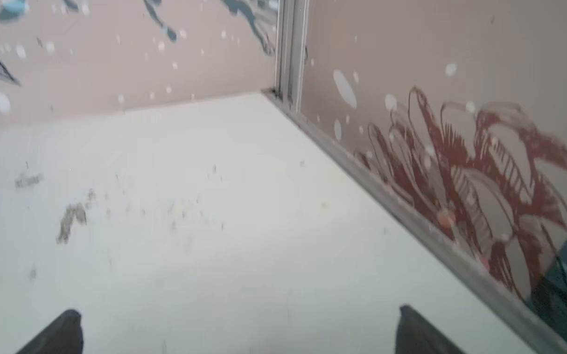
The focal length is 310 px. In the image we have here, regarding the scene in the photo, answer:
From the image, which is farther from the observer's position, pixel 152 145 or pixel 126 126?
pixel 126 126

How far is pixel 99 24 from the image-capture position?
0.412 meters

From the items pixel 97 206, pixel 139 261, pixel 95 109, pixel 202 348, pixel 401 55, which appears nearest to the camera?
pixel 202 348

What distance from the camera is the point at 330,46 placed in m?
0.468

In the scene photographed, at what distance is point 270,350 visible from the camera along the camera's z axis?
210 mm

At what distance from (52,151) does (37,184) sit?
2.54 inches

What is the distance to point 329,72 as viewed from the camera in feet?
1.583

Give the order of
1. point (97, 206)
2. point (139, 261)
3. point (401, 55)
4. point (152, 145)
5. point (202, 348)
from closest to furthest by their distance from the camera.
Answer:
point (202, 348)
point (139, 261)
point (97, 206)
point (401, 55)
point (152, 145)

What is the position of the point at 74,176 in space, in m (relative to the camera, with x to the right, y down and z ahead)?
(-0.232, -0.001, 0.321)

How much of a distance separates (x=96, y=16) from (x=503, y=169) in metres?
0.514

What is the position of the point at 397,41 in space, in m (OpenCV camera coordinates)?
(0.123, -0.141, 0.355)

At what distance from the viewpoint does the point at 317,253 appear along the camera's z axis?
0.274 meters

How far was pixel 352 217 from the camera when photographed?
1.027 feet

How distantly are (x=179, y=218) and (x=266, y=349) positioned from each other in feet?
0.440

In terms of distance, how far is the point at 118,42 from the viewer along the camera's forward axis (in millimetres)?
435

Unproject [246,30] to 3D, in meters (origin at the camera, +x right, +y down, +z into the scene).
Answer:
(-0.064, -0.234, 0.512)

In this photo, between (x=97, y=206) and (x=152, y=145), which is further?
(x=152, y=145)

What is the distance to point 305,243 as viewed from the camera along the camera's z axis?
28.1 cm

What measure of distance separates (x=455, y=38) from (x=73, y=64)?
19.18 inches

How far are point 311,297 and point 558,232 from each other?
19.3cm

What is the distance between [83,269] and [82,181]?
0.391ft

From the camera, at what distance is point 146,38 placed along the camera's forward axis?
0.449 m

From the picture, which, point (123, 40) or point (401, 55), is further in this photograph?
point (123, 40)
